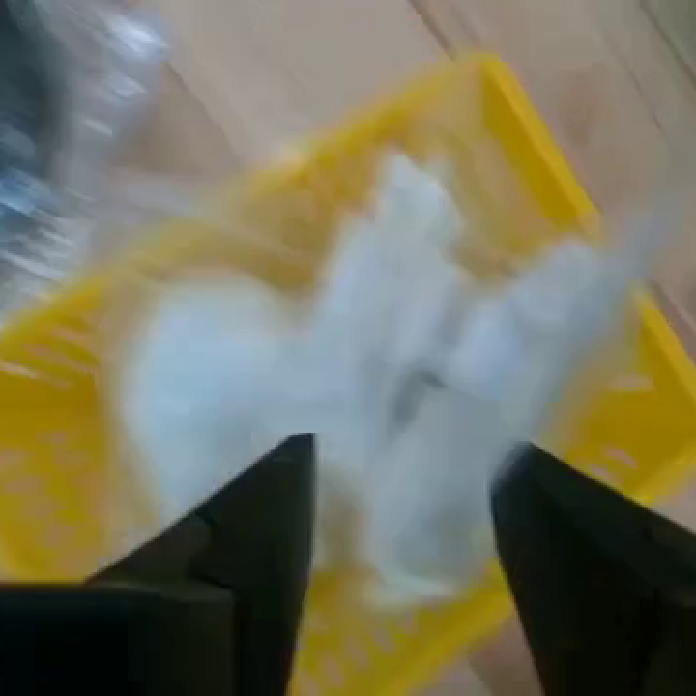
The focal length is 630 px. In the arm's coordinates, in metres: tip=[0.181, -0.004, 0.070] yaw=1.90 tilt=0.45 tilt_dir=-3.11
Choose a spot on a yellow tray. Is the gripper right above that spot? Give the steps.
Yellow tray: at (6, 424)
Where the gripper would land: (382, 446)
Offset right in the image ≈ -0.080 m
Offset up in the image ≈ 0.003 m
Image right, in the arm's axes = (cos(yaw), sin(yaw)) = (cos(1.90), sin(1.90)) = (-0.323, 0.946)
Image up, in the arm's axes = (-sin(yaw), cos(yaw)) = (-0.946, -0.323)
Move = offset right * image right + offset up * image up = -0.080 * (-0.323, 0.946) + 0.003 * (-0.946, -0.323) = (0.023, -0.077) m
Target = tip + move = (0.181, -0.004) + (0.023, -0.077) = (0.204, -0.081) m
Distance to move = sqrt(0.023^2 + (-0.077)^2) = 0.080 m
Lined up (within 0.02 m)? 0.080 >= 0.02, so no
